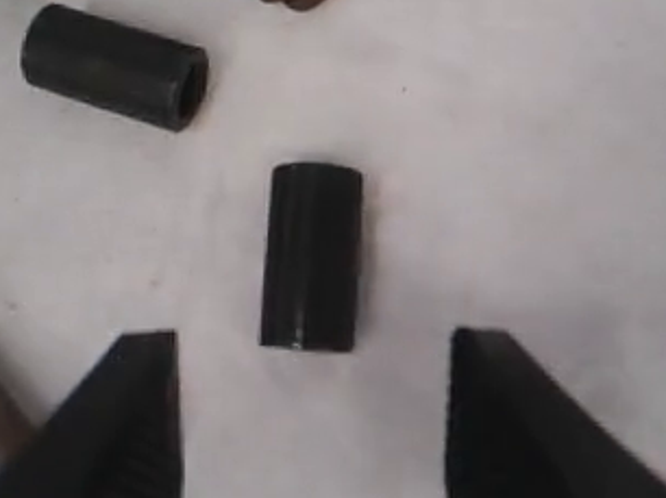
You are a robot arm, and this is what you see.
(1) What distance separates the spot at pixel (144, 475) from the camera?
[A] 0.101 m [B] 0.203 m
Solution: [A]
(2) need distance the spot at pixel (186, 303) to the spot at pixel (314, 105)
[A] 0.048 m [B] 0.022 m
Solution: [A]
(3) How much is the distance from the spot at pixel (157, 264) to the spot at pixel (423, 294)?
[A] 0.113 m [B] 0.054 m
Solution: [B]
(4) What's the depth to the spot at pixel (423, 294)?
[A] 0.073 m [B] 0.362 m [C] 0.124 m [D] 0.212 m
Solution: [D]
